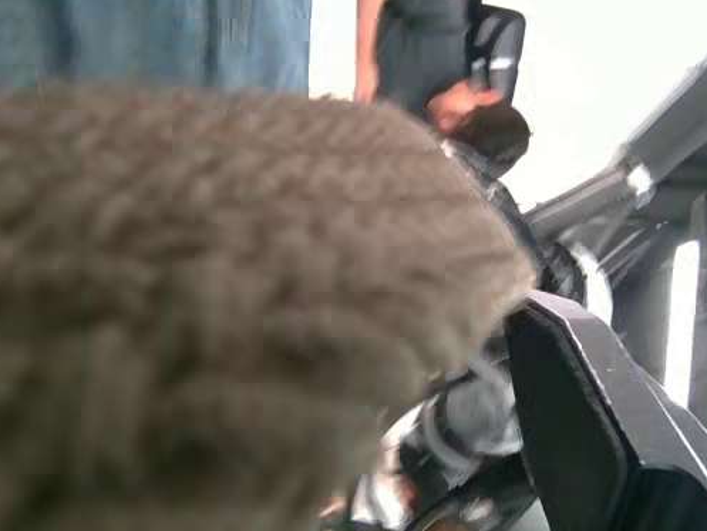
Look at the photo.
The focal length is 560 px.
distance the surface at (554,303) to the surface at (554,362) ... 0.4 in
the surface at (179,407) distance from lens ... 1.7 in
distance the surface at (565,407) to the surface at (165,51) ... 6.3 in
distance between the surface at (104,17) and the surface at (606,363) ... 5.7 in
